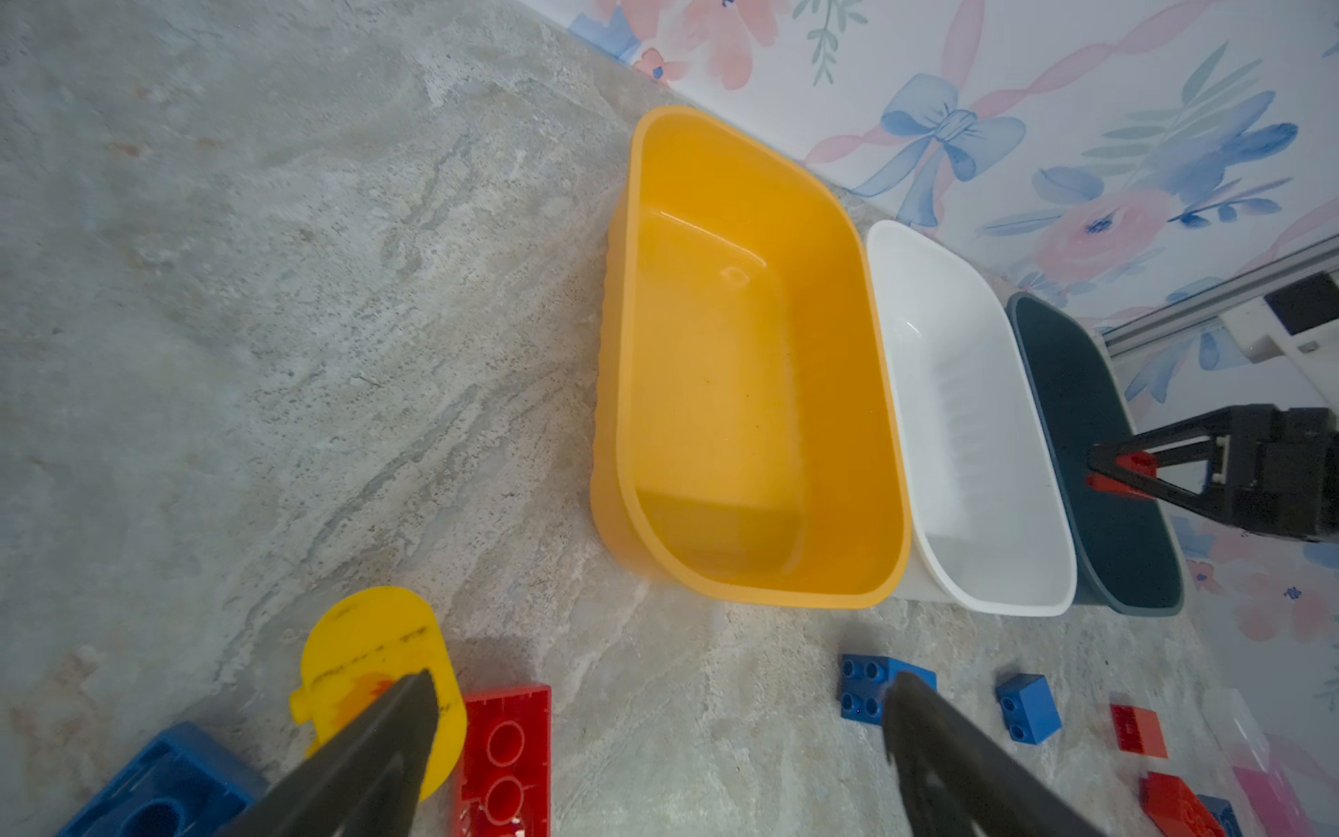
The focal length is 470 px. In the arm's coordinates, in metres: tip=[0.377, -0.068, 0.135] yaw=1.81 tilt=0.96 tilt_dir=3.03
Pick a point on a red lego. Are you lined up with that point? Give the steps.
Red lego: pixel (509, 734)
Going straight down, the gripper lands at: (522, 674)
Gap right in the picture ~ -0.007 m
Gap up in the picture ~ -0.018 m
Picture right, in the arm's axes = (cos(yaw), sin(yaw)) = (cos(1.81), sin(1.81)) = (-0.237, 0.972)
Picture up, in the arm's axes = (-sin(yaw), cos(yaw)) = (-0.972, -0.237)
Move = gap right * picture right + gap up * picture up = -0.007 * (-0.237, 0.972) + (-0.018) * (-0.972, -0.237) = (0.019, -0.003) m
Target = tip + move = (0.377, -0.068) + (0.019, -0.003) = (0.396, -0.071) m
Length of the move = sqrt(0.019**2 + (-0.003)**2) = 0.019 m
Lined up (within 0.02 m)? 0.019 < 0.02, so yes
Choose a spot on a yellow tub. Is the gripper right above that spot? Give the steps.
Yellow tub: pixel (746, 480)
Going straight down, the gripper lands at: (522, 674)
Gap right in the picture ~ 0.119 m
Gap up in the picture ~ 0.092 m
Picture right, in the arm's axes = (cos(yaw), sin(yaw)) = (cos(1.81), sin(1.81)) = (-0.237, 0.972)
Picture up, in the arm's axes = (-sin(yaw), cos(yaw)) = (-0.972, -0.237)
Move = gap right * picture right + gap up * picture up = 0.119 * (-0.237, 0.972) + 0.092 * (-0.972, -0.237) = (-0.118, 0.094) m
Target = tip + move = (0.377, -0.068) + (-0.118, 0.094) = (0.259, 0.026) m
Length of the move = sqrt((-0.118)**2 + 0.094**2) = 0.151 m
Lined up (within 0.02 m)? 0.151 >= 0.02, so no
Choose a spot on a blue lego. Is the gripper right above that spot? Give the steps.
Blue lego: pixel (183, 786)
Going straight down, the gripper lands at: (522, 674)
Gap right in the picture ~ -0.096 m
Gap up in the picture ~ -0.024 m
Picture right, in the arm's axes = (cos(yaw), sin(yaw)) = (cos(1.81), sin(1.81)) = (-0.237, 0.972)
Picture up, in the arm's axes = (-sin(yaw), cos(yaw)) = (-0.972, -0.237)
Move = gap right * picture right + gap up * picture up = -0.096 * (-0.237, 0.972) + (-0.024) * (-0.972, -0.237) = (0.046, -0.088) m
Target = tip + move = (0.377, -0.068) + (0.046, -0.088) = (0.423, -0.156) m
Length of the move = sqrt(0.046**2 + (-0.088)**2) = 0.099 m
Lined up (within 0.02 m)? 0.099 >= 0.02, so no
